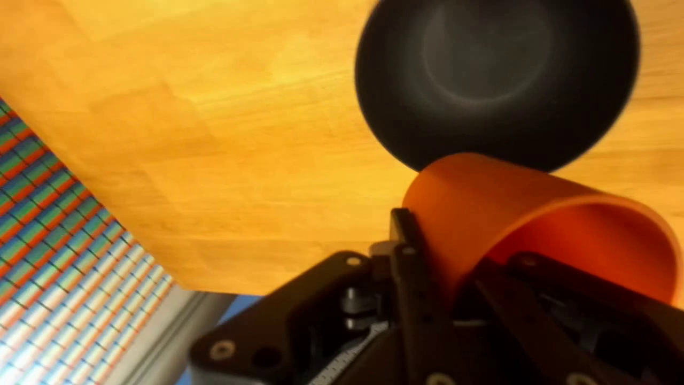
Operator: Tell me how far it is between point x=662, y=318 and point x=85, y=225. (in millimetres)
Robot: About 786 mm.
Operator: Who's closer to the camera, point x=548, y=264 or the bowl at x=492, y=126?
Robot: It's point x=548, y=264.
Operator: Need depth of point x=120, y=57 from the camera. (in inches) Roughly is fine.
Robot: 17 in, roughly.
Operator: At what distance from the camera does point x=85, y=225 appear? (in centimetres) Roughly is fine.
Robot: Its depth is about 68 cm.
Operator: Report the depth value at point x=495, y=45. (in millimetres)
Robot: Estimated at 301 mm.
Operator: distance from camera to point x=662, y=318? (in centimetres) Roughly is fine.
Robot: That's 10 cm.
